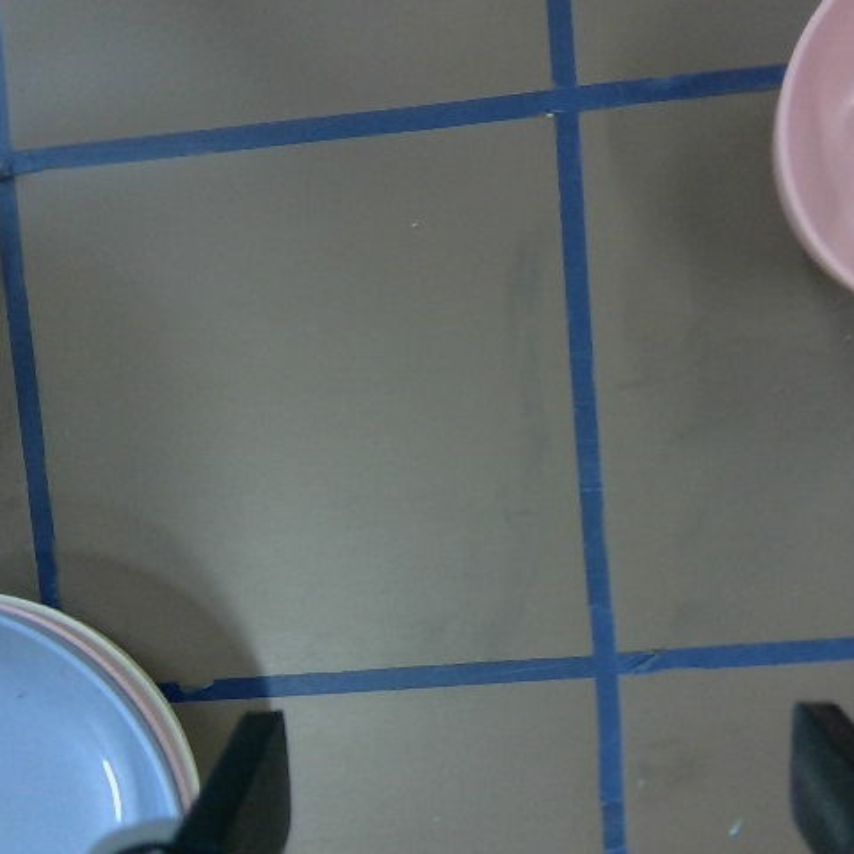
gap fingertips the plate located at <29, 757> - 316 mm
